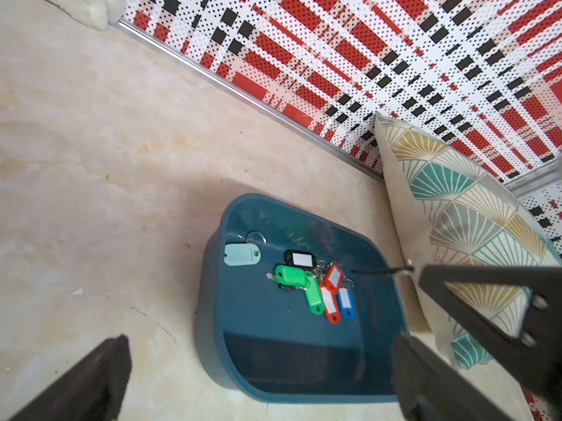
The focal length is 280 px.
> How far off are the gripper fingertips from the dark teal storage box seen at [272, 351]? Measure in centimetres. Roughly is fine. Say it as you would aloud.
twenty-two centimetres
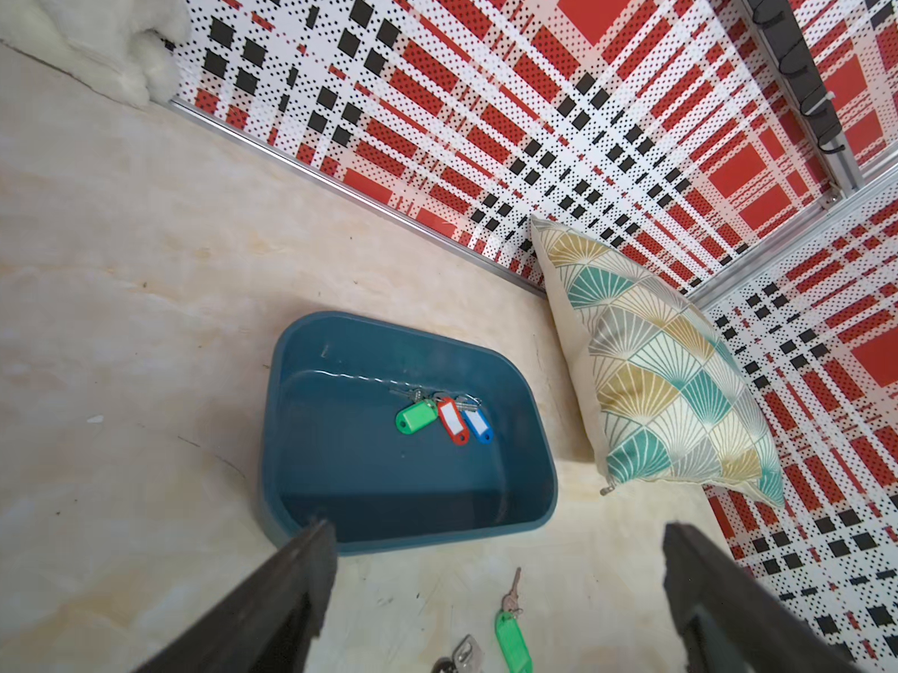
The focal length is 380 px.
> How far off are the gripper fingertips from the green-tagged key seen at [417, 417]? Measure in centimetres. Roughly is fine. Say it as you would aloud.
twenty-nine centimetres
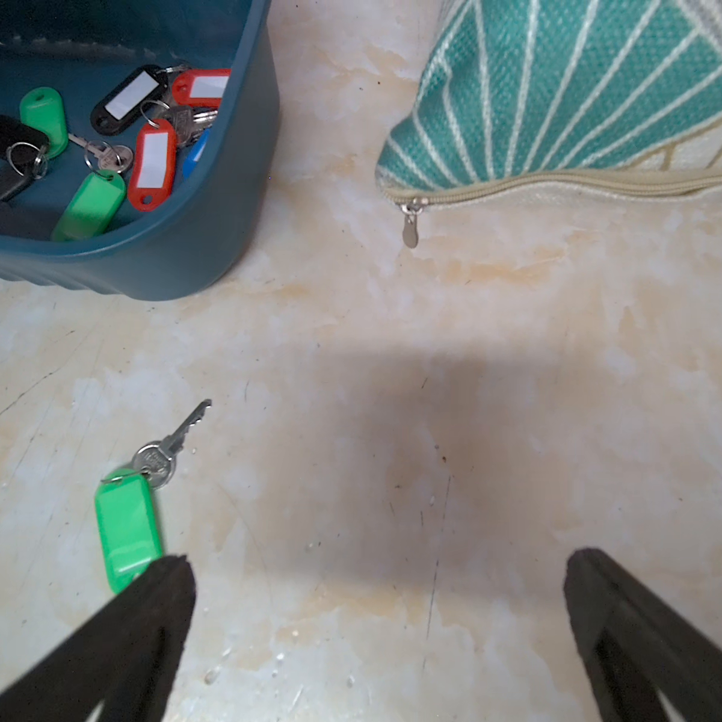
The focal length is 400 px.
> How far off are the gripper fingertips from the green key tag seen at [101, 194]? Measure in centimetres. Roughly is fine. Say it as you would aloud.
twenty-two centimetres
